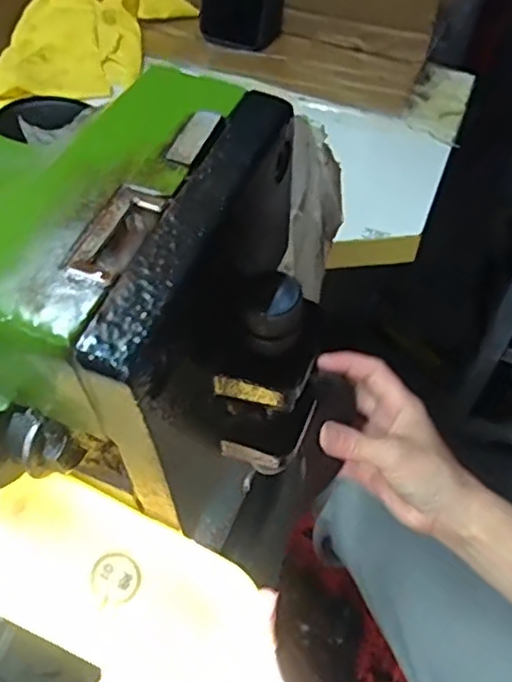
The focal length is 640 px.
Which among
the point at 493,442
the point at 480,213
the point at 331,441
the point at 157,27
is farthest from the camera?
the point at 480,213

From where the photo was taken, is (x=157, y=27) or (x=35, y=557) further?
(x=157, y=27)

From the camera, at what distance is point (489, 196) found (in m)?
1.386

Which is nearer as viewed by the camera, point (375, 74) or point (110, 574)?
point (110, 574)

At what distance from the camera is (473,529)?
43.4cm

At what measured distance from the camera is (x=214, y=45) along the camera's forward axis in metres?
0.775

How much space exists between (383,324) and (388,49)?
33.74 inches

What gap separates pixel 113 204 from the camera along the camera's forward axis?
0.114 metres

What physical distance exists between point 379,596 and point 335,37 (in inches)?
24.33

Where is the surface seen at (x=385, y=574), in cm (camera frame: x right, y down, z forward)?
(12.1, 21.9, 60.4)

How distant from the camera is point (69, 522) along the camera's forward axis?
14.8 cm

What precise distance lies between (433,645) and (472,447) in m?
0.720

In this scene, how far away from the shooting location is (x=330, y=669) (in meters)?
1.028

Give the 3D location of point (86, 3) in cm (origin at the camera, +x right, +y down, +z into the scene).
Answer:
(-21.3, -42.3, 79.5)

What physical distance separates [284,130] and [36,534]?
106 mm

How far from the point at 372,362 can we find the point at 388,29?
0.455m

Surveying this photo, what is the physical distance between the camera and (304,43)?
30.23 inches

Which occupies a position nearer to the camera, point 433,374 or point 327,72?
point 327,72

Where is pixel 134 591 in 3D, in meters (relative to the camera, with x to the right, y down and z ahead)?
(-0.028, 0.058, 0.147)

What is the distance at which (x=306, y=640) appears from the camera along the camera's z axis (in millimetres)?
1040

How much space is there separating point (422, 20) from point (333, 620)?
2.974 feet

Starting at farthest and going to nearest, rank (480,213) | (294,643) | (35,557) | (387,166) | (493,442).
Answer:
(480,213) → (493,442) → (294,643) → (387,166) → (35,557)

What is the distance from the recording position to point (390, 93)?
71.2 centimetres
